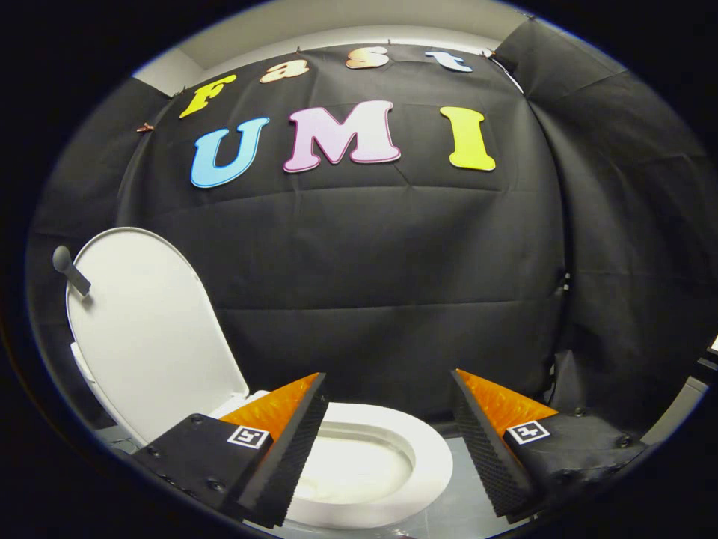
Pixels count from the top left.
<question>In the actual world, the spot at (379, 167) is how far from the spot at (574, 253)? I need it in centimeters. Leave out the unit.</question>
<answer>71.3</answer>
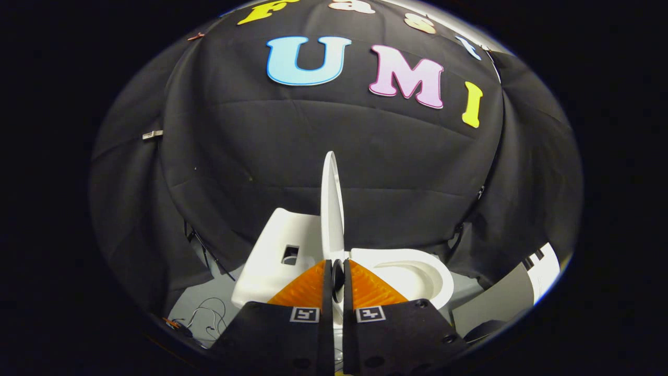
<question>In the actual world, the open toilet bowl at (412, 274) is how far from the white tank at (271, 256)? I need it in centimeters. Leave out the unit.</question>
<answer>58.3</answer>
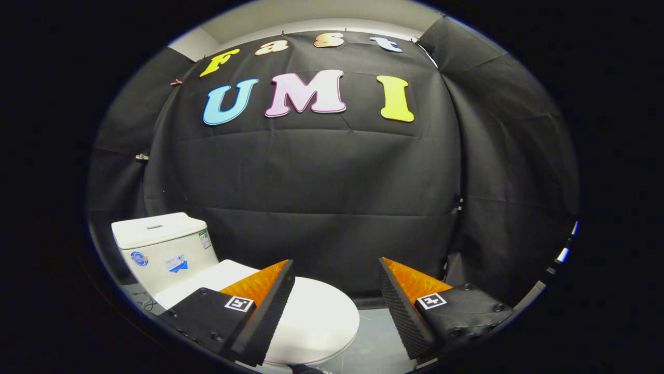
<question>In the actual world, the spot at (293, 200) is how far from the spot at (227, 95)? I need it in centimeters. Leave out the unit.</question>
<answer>74.8</answer>
